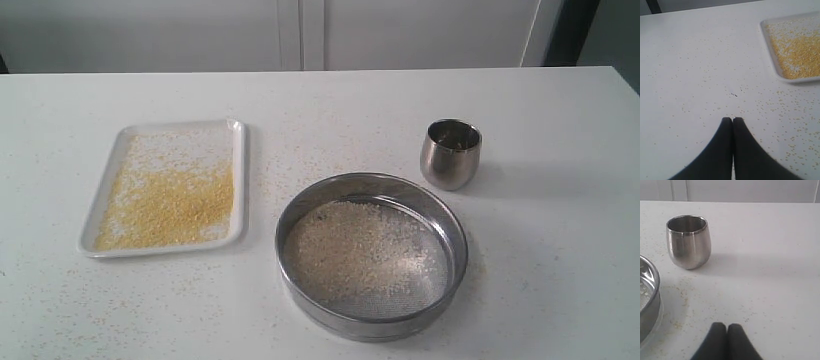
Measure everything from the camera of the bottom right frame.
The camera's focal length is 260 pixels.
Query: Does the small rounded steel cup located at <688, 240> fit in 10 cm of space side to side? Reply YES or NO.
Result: YES
